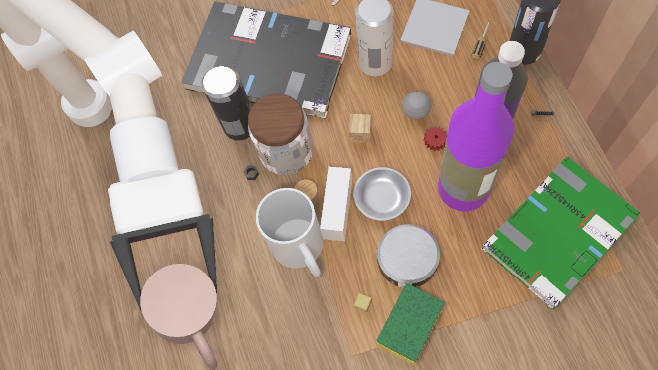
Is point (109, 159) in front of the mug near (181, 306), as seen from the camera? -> no
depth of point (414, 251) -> about 0.867m
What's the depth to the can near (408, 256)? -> about 0.865m
